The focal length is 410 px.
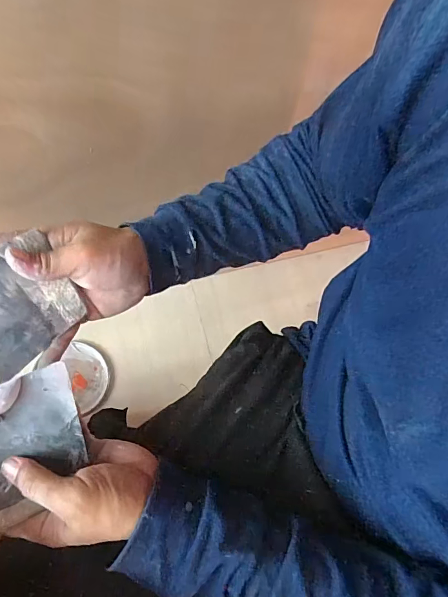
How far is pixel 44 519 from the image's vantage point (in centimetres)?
26.5

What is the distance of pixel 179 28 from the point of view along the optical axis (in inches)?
18.11

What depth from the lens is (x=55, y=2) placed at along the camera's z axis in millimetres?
389

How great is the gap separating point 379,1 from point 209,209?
30.9 centimetres

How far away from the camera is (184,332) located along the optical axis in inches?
35.09

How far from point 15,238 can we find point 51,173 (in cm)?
24.8

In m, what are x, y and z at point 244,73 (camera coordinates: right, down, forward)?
(0.014, -0.247, 0.518)

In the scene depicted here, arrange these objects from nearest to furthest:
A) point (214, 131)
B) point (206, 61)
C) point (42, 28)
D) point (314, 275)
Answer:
point (42, 28), point (206, 61), point (214, 131), point (314, 275)

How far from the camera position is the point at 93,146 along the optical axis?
20.31 inches

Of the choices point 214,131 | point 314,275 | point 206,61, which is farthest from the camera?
point 314,275

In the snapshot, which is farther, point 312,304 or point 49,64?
point 312,304

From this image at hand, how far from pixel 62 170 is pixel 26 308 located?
0.268 metres

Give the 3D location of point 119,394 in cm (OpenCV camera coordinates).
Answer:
(-23.1, 21.5, 82.4)

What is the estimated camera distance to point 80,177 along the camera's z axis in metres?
0.543

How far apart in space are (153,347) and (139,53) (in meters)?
0.552

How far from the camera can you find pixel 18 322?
321mm

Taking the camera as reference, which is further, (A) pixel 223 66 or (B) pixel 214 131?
(B) pixel 214 131

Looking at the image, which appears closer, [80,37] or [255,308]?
[80,37]

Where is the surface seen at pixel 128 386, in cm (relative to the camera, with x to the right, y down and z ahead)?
(-21.3, 19.9, 83.8)

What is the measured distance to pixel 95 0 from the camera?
1.330ft

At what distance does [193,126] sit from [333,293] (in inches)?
10.79

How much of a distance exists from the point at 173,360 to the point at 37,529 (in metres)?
0.620

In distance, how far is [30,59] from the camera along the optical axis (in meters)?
0.417
